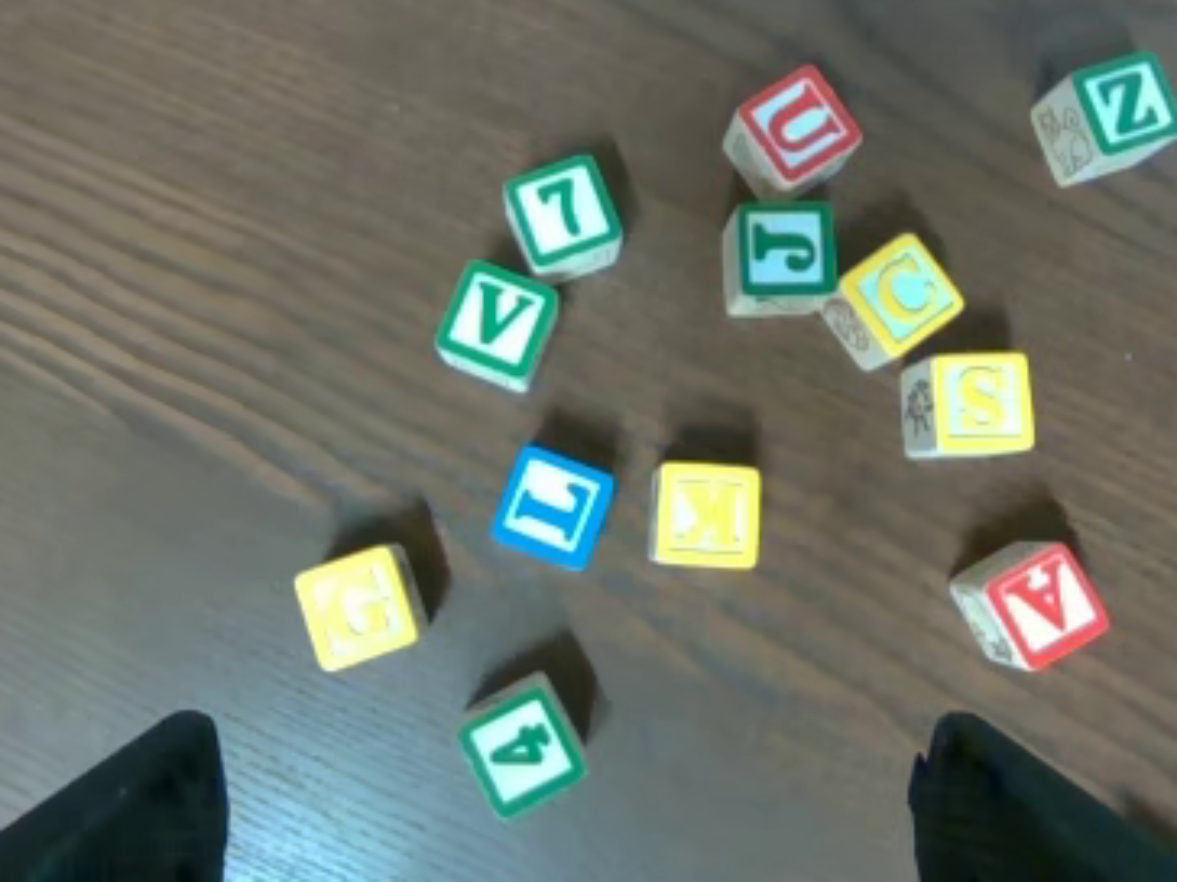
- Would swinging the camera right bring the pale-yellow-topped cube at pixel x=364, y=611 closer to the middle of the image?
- no
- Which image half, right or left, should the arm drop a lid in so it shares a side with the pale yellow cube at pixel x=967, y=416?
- right
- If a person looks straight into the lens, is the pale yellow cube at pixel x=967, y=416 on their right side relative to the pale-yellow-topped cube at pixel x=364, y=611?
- no
